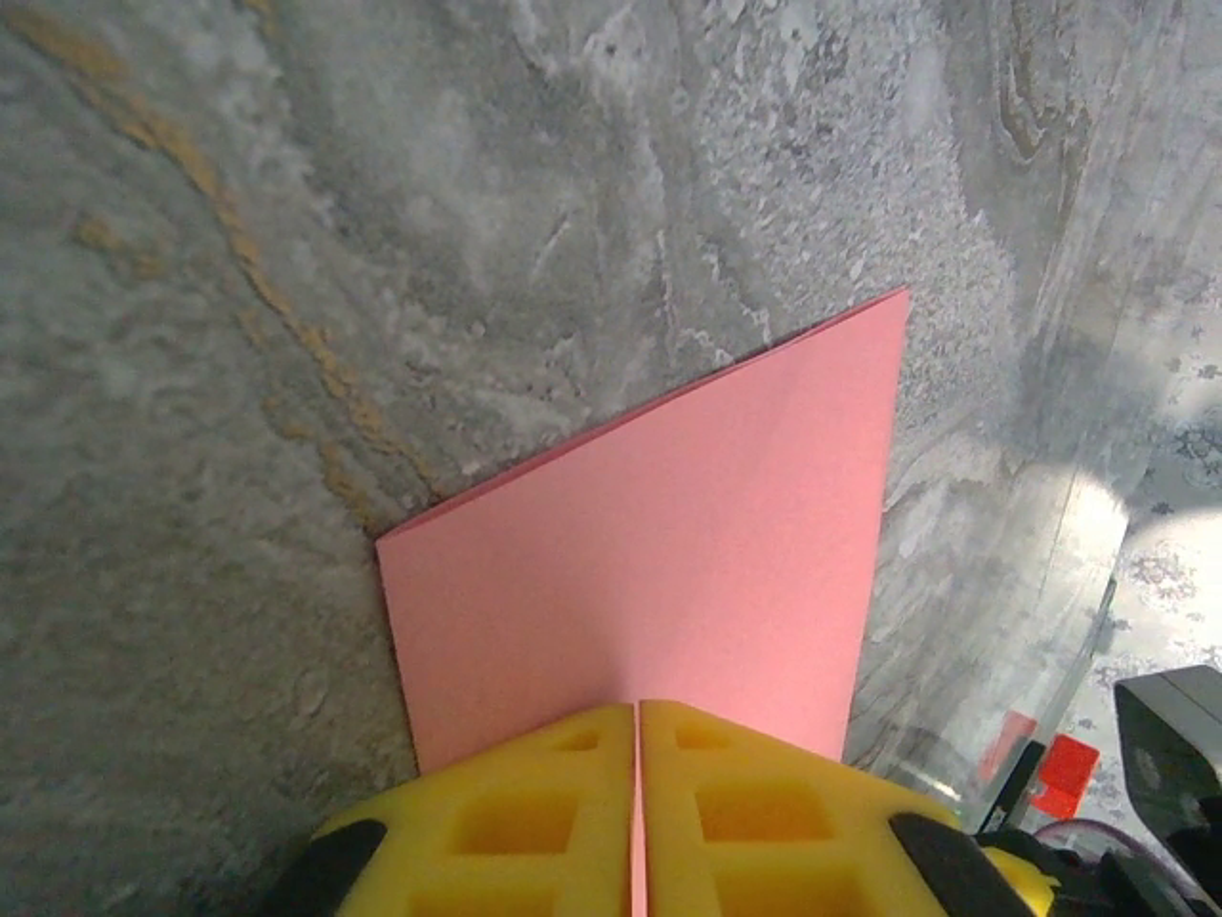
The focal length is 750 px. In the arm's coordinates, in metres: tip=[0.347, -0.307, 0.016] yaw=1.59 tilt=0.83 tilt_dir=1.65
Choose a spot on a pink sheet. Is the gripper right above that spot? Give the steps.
Pink sheet: at (680, 554)
Where the gripper would land: (614, 730)
Offset right in the image: about 0.011 m
Offset up in the image: about 0.021 m
Image right, in the arm's axes = (cos(yaw), sin(yaw)) = (cos(1.59), sin(1.59)) = (-0.019, 1.000)
Image up, in the arm's axes = (-sin(yaw), cos(yaw)) = (-1.000, -0.019)
Move = offset right * image right + offset up * image up = 0.011 * (-0.019, 1.000) + 0.021 * (-1.000, -0.019) = (-0.021, 0.011) m
New position = tip + move = (0.347, -0.307) + (-0.021, 0.011) = (0.326, -0.296) m
Length of the move = sqrt((-0.021)^2 + 0.011^2) = 0.024 m
Lined up (within 0.02 m)? 0.024 >= 0.02, so no
